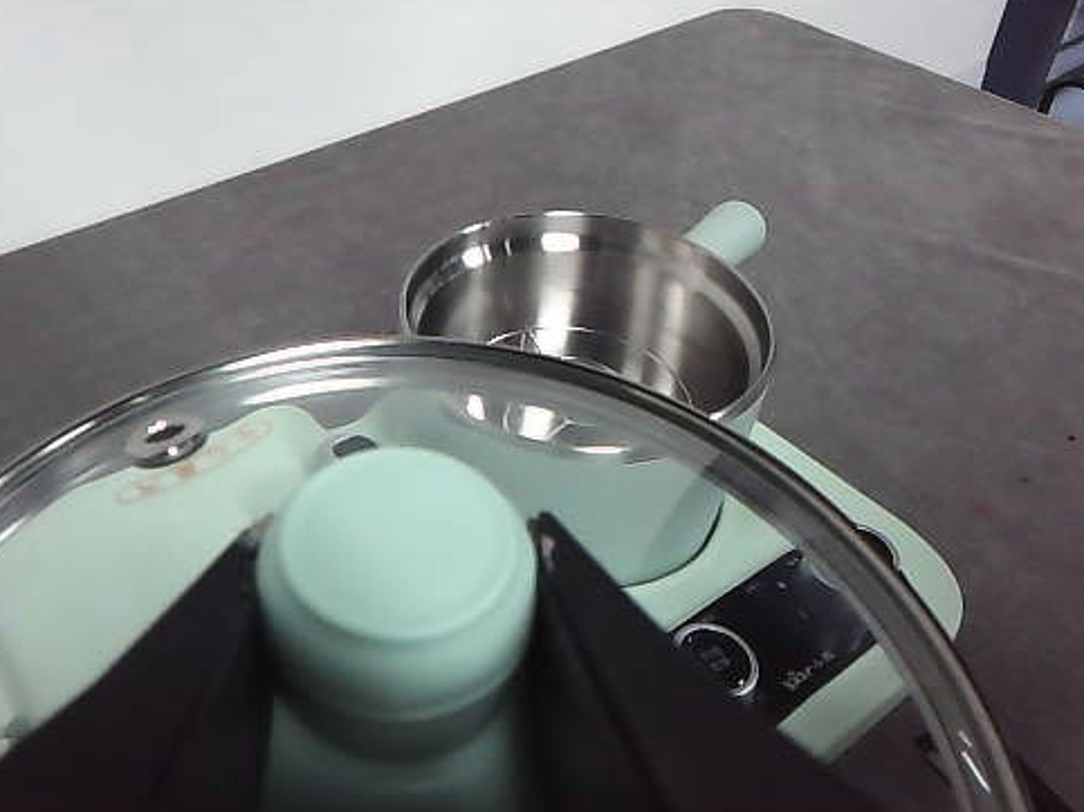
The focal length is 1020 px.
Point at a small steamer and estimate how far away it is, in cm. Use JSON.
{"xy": [586, 312], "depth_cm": 49.2}
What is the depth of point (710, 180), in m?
0.798
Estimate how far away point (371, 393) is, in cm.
18.8
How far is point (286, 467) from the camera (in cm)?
16.8
